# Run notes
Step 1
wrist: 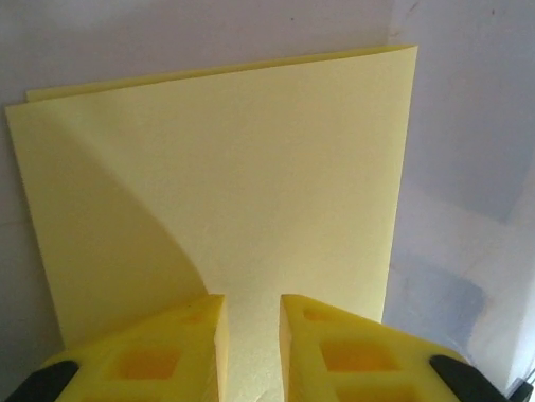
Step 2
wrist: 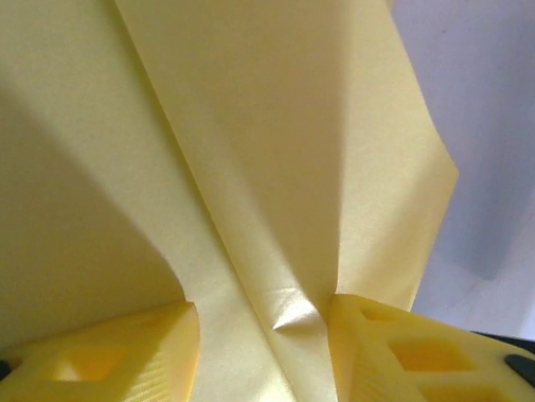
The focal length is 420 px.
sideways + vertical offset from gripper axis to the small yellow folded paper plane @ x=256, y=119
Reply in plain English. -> 0.0 cm right and 4.3 cm up should do it.
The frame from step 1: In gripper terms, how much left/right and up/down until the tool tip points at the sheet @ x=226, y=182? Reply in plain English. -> Correction is 0.6 cm left and 2.9 cm up.
